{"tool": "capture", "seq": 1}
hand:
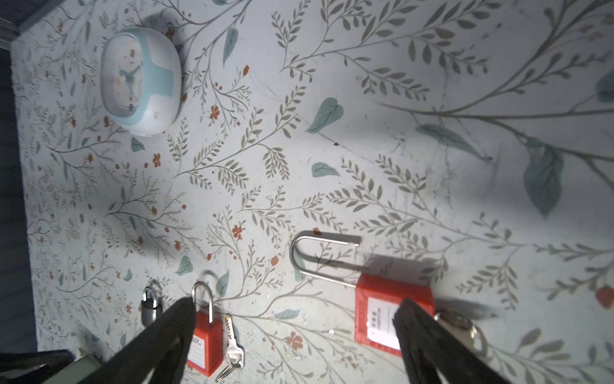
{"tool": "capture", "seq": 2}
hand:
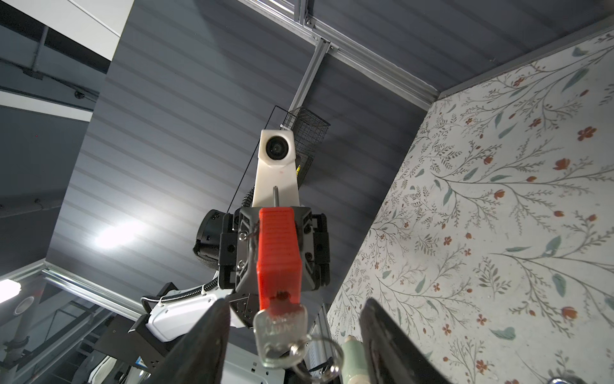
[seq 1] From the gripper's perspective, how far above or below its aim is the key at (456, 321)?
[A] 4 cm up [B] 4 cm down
[B]
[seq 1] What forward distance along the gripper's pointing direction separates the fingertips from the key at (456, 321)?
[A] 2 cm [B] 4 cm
[A]
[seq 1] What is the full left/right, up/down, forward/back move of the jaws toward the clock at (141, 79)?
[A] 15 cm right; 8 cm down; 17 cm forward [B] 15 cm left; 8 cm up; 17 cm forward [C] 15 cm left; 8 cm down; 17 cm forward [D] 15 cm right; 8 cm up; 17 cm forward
[B]
